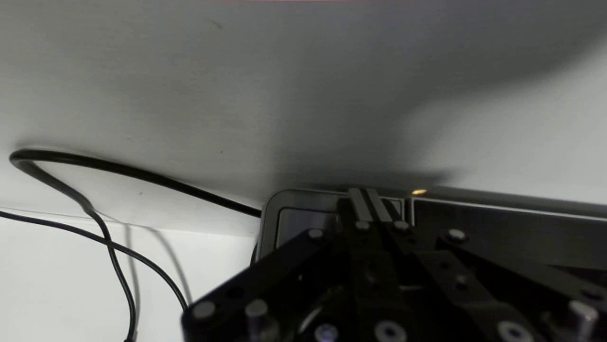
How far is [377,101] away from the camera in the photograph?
123mm

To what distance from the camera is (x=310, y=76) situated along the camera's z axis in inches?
4.43

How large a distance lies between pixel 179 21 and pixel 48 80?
0.075 metres

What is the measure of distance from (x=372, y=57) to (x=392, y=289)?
0.223ft

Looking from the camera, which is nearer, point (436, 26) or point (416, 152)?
point (436, 26)

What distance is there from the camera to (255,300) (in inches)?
3.51

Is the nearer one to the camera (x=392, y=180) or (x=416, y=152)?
(x=416, y=152)

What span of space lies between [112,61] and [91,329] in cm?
44.1

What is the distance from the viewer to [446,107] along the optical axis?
0.400 feet

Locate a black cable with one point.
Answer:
(142, 176)

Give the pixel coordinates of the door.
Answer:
(497, 233)

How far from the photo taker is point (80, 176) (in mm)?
252

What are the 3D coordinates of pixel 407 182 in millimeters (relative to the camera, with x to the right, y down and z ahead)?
(66, 7, 196)

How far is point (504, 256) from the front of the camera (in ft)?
0.353

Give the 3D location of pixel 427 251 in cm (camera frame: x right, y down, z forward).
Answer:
(4.1, 2.6, 10.4)

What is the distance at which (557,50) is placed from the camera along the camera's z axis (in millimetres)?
92

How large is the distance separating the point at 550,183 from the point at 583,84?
3.75 inches

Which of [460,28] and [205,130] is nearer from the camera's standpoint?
[460,28]

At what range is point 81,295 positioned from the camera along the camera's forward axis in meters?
0.432
